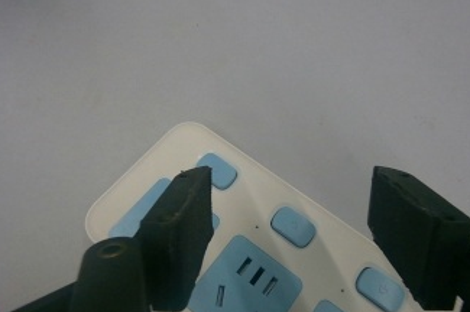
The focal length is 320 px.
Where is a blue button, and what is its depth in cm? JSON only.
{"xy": [291, 224], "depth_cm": 13.0}
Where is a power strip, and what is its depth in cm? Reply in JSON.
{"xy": [300, 283], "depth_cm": 12.2}
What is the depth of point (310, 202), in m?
0.136
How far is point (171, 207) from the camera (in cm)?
7.5
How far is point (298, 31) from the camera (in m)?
0.217
